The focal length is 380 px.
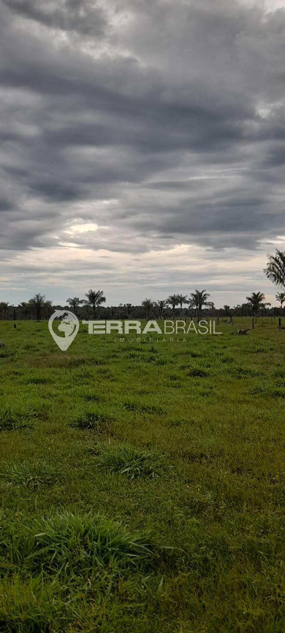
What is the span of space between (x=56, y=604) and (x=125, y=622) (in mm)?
630

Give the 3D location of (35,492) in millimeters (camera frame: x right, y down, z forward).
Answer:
(-1603, 2657, 5602)

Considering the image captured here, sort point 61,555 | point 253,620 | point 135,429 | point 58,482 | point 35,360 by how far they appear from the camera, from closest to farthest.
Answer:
point 253,620 < point 61,555 < point 58,482 < point 135,429 < point 35,360

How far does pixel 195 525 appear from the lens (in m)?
4.67

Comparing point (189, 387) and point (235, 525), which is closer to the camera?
point (235, 525)

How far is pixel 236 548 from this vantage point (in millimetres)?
4183

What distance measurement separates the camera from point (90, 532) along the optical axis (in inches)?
167

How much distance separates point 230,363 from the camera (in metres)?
17.5

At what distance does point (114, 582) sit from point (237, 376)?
12018 mm

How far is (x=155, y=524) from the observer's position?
4.69 m

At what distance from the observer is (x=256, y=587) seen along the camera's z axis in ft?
11.6

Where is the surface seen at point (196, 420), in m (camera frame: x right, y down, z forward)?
(1.30, 2.52, 9.10)

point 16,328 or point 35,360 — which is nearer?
point 35,360

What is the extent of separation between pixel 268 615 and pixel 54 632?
181 centimetres

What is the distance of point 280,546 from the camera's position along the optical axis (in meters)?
4.19

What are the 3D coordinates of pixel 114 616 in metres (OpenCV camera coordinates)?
(-0.25, 2.62, 3.21)

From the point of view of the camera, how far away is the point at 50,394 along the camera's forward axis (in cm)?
1180

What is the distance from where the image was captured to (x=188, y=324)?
56.9 meters

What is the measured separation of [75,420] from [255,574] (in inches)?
237

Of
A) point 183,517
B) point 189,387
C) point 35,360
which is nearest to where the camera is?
point 183,517

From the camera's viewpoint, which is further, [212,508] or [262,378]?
[262,378]

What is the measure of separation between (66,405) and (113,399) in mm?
1366

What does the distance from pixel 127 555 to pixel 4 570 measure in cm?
128
